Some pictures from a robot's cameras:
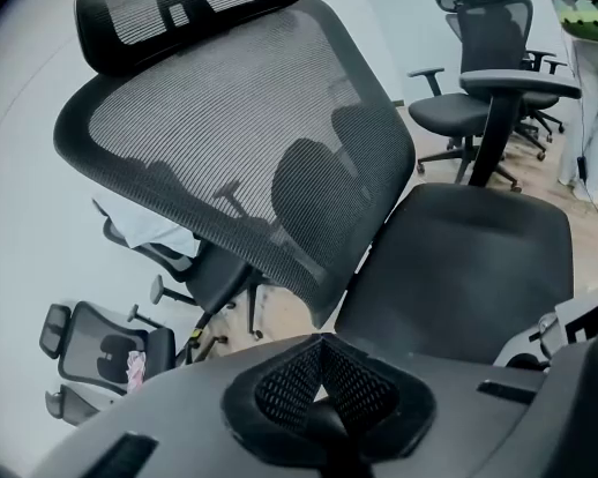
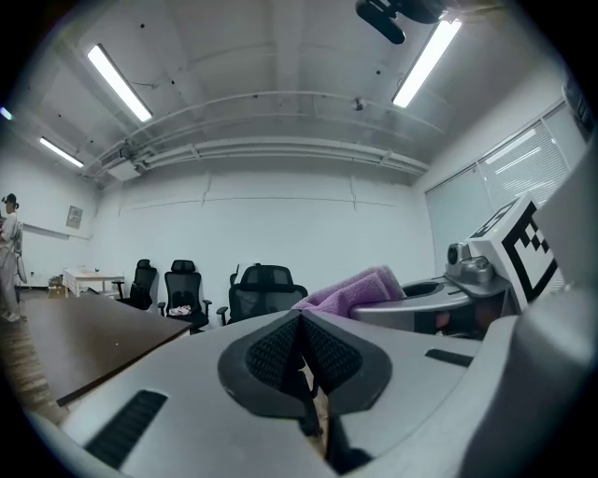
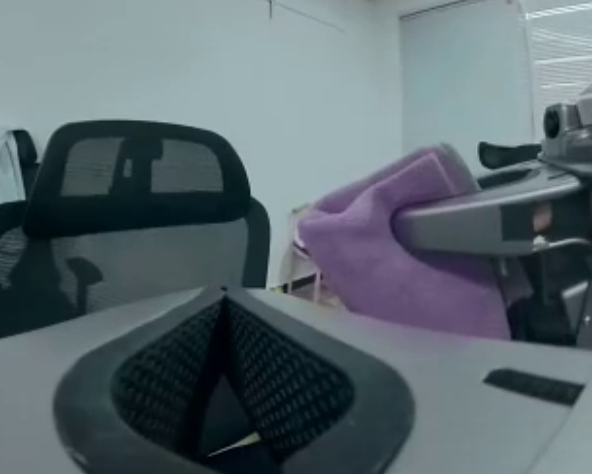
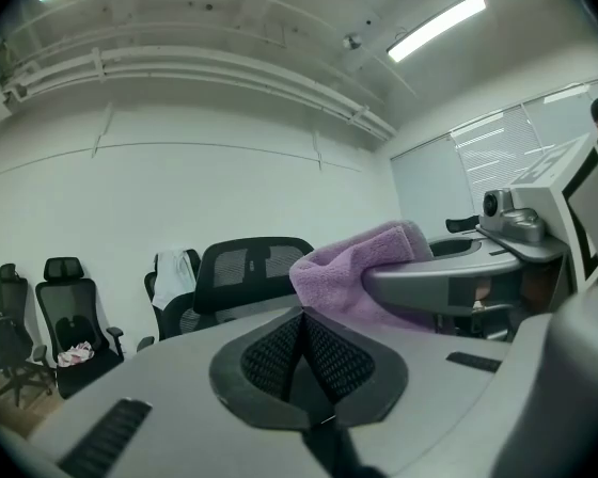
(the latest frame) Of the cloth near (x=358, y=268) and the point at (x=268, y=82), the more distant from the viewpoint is the point at (x=268, y=82).
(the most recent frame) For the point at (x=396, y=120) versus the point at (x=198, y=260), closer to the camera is the point at (x=198, y=260).
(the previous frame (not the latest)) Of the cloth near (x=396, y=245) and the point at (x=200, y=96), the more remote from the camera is the point at (x=200, y=96).
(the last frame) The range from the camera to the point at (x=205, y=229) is 1226 millimeters.
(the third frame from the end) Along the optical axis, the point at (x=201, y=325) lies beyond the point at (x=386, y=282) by 1151 millimeters.
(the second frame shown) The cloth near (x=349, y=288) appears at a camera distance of 134 millimeters.
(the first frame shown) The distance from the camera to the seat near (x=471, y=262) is 243 millimeters.
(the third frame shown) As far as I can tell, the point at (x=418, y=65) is 2265 millimeters from the camera.
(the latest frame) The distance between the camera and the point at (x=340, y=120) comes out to 2266 millimeters.
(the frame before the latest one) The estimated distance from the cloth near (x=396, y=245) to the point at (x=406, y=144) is 2666 millimeters.
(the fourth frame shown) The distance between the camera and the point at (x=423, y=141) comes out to 1718 millimeters.
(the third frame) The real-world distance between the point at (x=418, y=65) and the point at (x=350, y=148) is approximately 974 millimeters.
